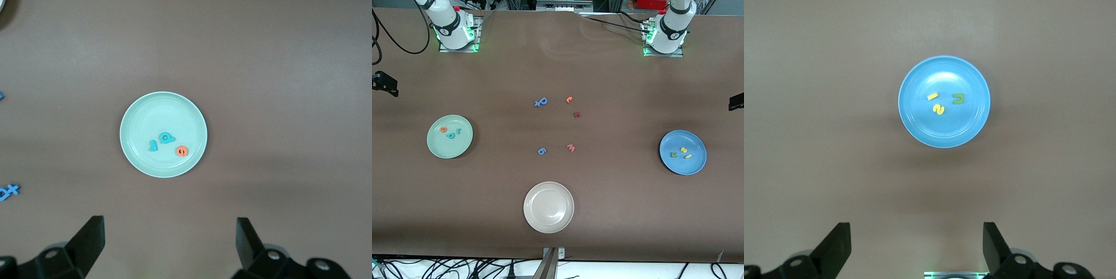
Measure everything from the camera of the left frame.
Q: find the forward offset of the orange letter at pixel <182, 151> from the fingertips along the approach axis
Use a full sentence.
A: Along the tool axis, the orange letter at pixel <182, 151> sits beyond the tool tip by 37.1 cm.
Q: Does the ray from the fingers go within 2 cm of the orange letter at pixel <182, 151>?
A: Yes
